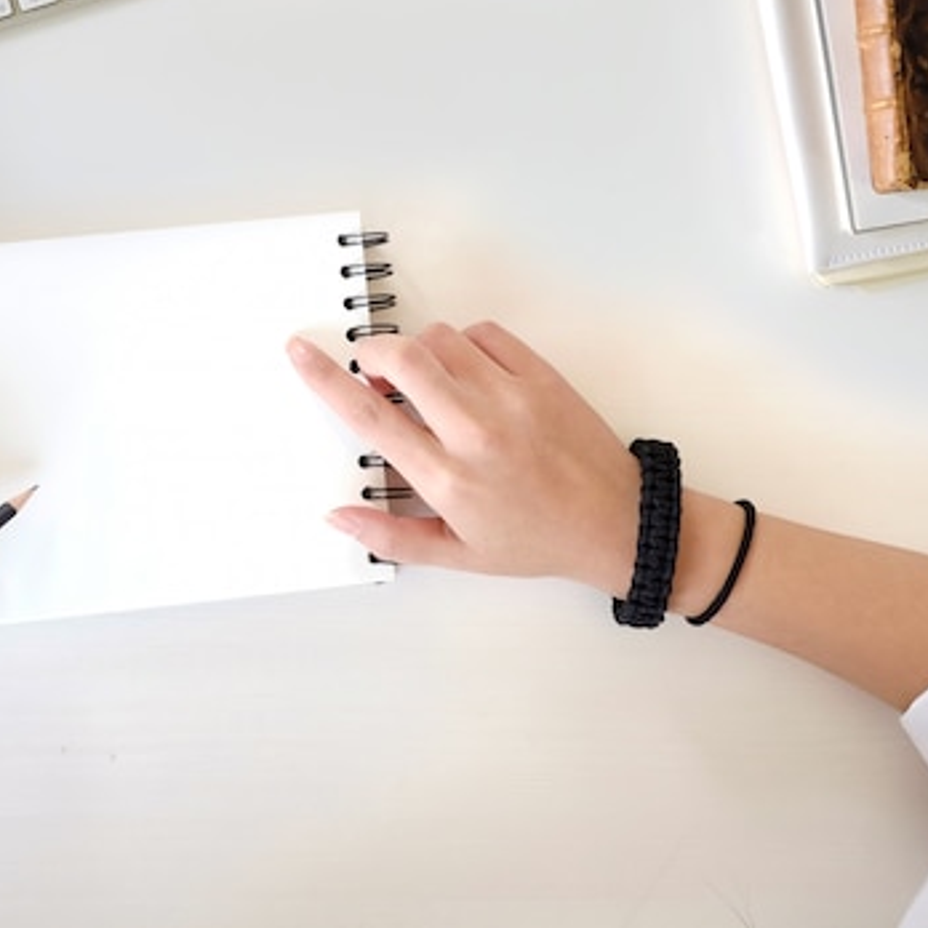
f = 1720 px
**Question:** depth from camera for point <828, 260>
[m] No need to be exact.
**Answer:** Estimated at 0.73 meters.

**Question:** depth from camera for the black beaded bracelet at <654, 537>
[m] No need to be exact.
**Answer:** Estimated at 0.70 meters.

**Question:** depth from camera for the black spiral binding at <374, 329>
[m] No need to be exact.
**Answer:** Estimated at 0.72 meters.

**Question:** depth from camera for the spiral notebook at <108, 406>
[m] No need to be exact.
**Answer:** Estimated at 0.70 meters.

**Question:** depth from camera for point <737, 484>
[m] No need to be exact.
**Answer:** Estimated at 0.73 meters.

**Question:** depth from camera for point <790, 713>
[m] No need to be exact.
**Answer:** Estimated at 0.72 meters.

